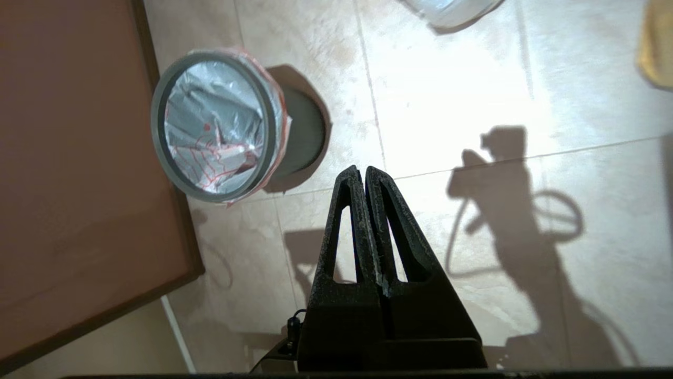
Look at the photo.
Seen from the camera, the spot at pixel (153, 71) lies at a depth of 37.9 in.
Seen from the camera, the spot at pixel (440, 195) lies at a depth of 27.9 in.
Seen from the camera, the spot at pixel (59, 303) lies at a depth of 27.2 in.
Seen from the camera, the spot at pixel (167, 118) lies at a depth of 25.1 in.
Seen from the camera, the spot at pixel (629, 336) lies at a depth of 23.9 in.
Seen from the camera, the spot at pixel (170, 148) lies at a depth of 25.4 in.
The camera is separated from the spot at pixel (538, 112) by 24.2 in.
The actual distance between the spot at pixel (170, 148) and the spot at pixel (59, 303) is close to 15.8 in.
